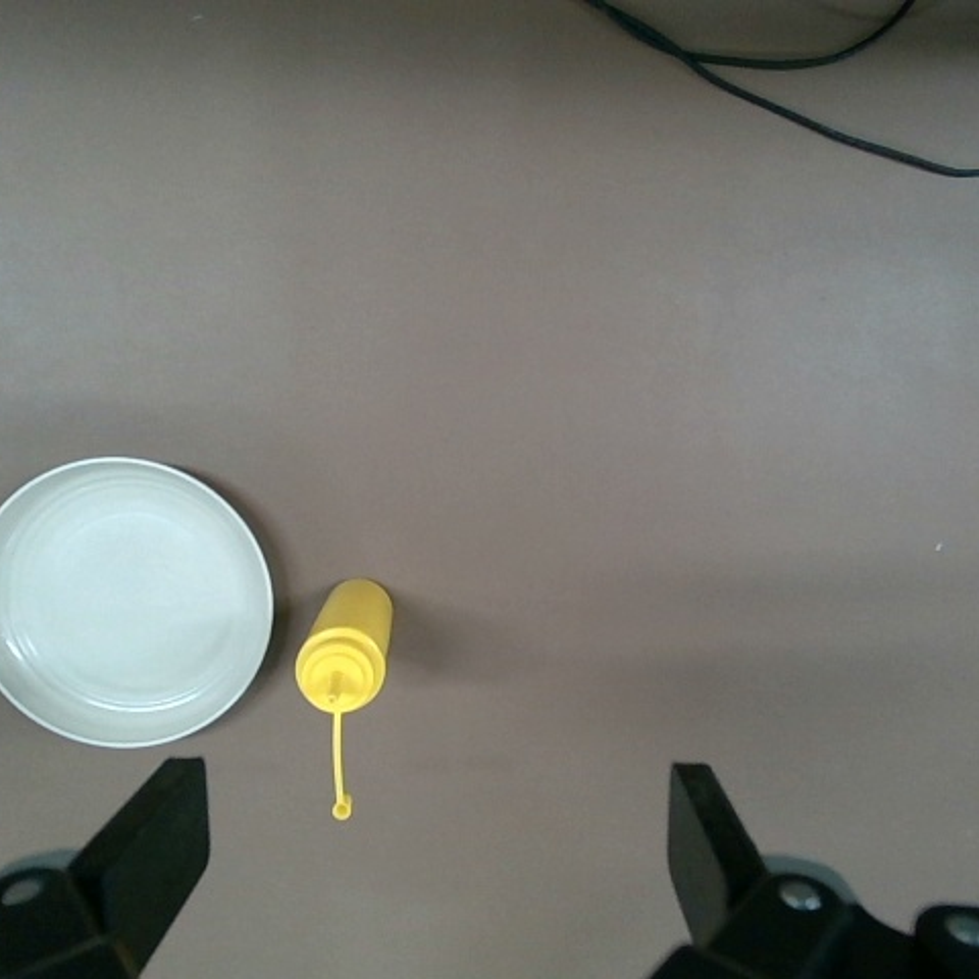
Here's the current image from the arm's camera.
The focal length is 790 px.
[INFO] the yellow squeeze bottle near (x=343, y=653) sideways correction: 7 cm left
[INFO] the yellow squeeze bottle near (x=343, y=653) forward offset from fingertips along the tool axis: 25 cm
